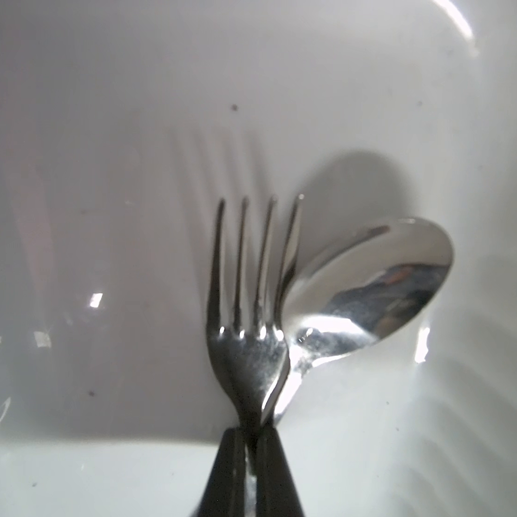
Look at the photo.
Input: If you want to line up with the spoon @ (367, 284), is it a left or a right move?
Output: Right, no doubt.
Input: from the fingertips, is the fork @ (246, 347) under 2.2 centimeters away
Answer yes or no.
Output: No
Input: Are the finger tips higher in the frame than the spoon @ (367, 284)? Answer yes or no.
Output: No.
